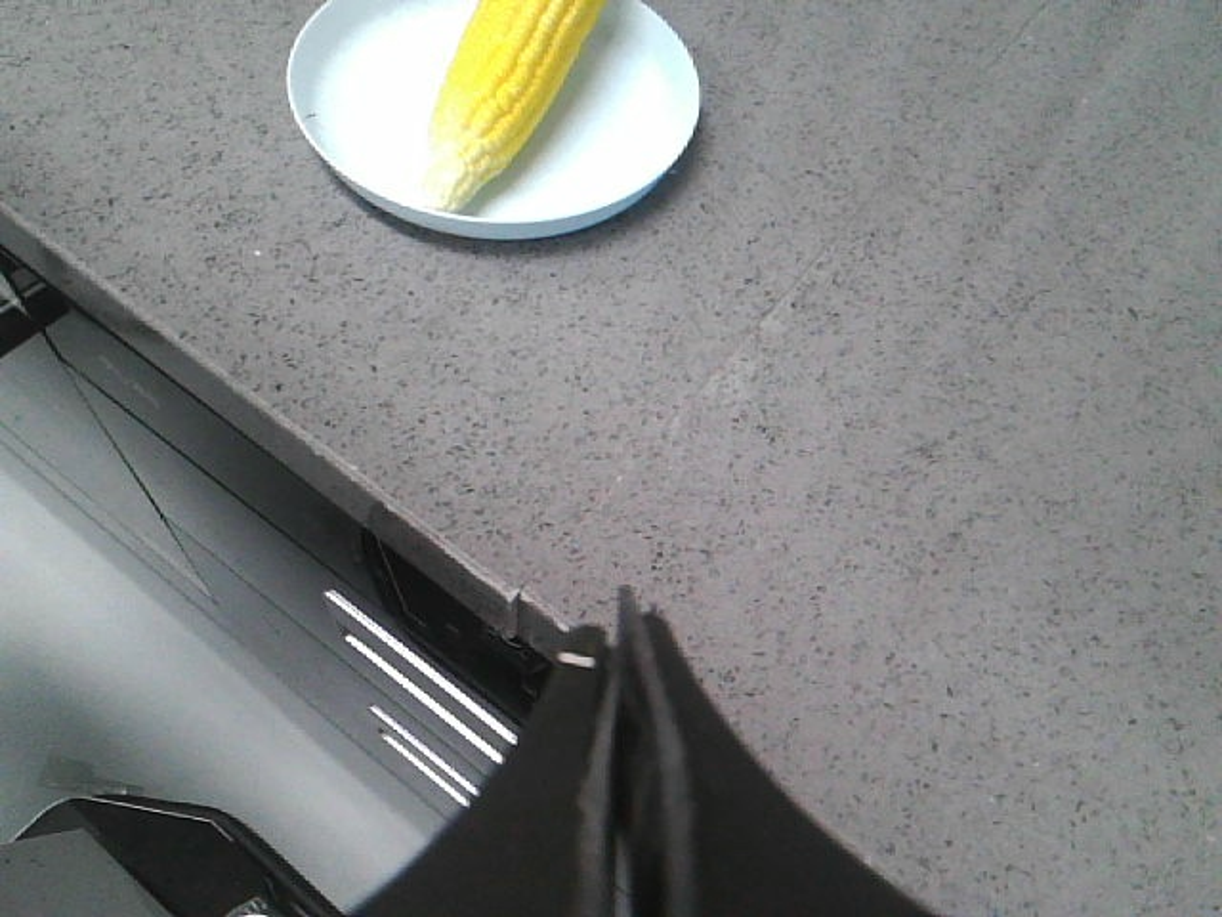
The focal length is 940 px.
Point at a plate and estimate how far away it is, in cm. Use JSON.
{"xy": [371, 58], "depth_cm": 44.8}
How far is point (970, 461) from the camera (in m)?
0.365
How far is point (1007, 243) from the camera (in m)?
0.431
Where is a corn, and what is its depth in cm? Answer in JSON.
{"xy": [520, 46], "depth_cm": 39.6}
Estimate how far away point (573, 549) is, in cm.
32.8
